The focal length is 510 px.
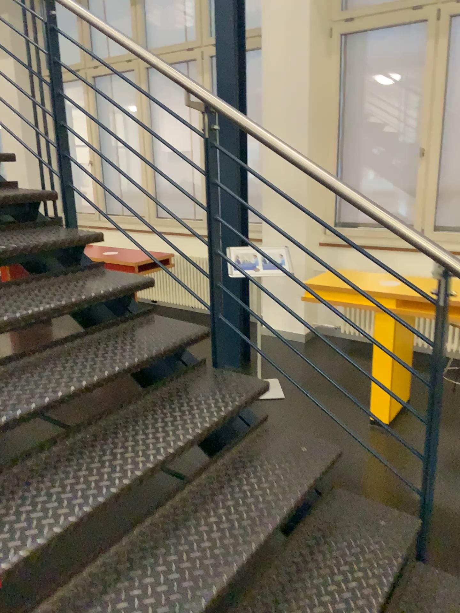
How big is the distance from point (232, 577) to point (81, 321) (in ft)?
3.60

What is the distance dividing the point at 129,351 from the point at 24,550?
2.47 feet

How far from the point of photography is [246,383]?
6.66 feet

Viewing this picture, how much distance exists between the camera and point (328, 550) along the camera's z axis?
1.53 m

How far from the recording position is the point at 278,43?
427 cm

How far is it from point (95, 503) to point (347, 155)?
4.09m

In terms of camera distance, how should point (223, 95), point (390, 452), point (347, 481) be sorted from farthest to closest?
point (223, 95), point (390, 452), point (347, 481)

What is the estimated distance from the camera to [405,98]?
168 inches

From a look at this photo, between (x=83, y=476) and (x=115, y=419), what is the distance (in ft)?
1.03

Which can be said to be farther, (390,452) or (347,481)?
(390,452)

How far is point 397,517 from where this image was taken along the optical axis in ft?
5.48

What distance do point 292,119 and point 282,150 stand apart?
10.4 ft

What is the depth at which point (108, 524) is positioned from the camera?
2.33 meters

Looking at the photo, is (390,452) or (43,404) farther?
(390,452)

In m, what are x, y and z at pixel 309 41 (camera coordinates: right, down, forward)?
(0.69, -2.24, 4.39)

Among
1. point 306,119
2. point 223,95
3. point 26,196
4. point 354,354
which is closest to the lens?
point 26,196

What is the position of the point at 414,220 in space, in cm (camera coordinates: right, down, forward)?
(158, -68, 432)

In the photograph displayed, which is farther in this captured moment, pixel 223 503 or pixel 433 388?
pixel 433 388

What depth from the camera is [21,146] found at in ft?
8.34

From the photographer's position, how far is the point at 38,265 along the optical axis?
225cm

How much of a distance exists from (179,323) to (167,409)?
48 cm

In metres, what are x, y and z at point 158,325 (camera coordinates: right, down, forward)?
(-0.28, 0.10, 2.05)

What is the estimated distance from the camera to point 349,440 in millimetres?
2945
